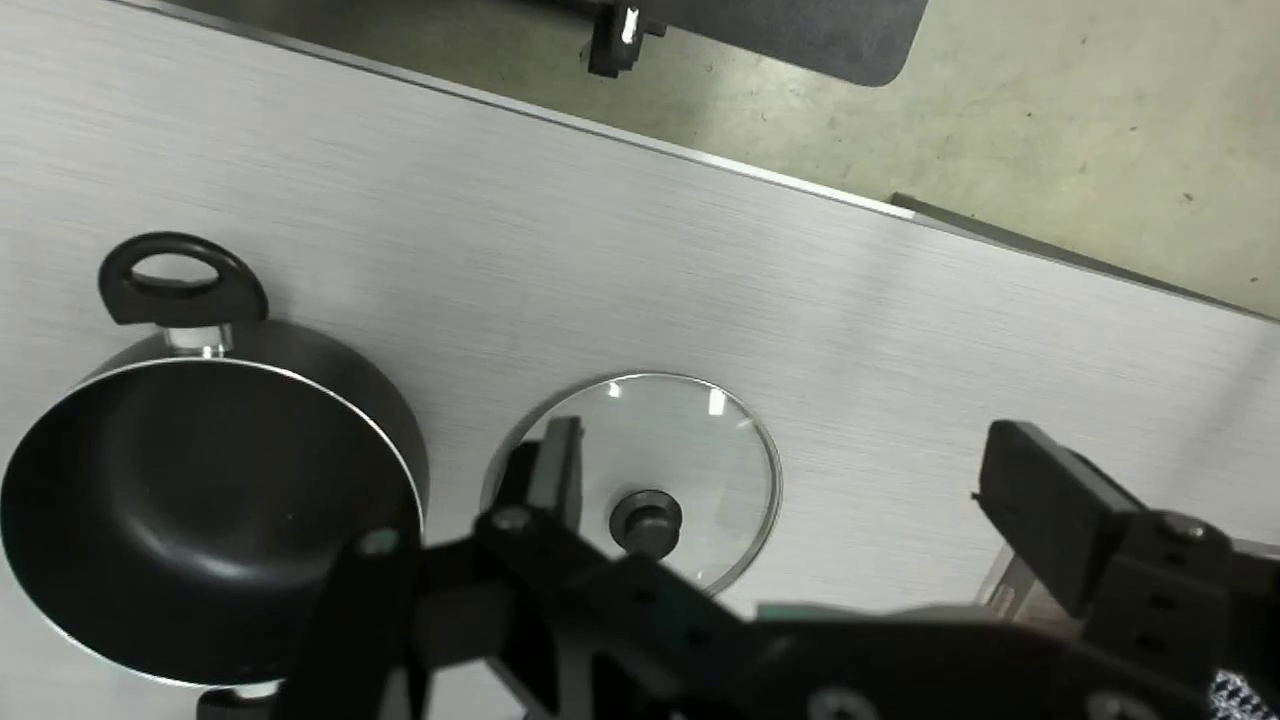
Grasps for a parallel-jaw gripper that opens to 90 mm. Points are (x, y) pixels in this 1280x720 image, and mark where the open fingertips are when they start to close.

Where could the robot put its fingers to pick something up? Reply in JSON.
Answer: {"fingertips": [[609, 502], [686, 521]]}

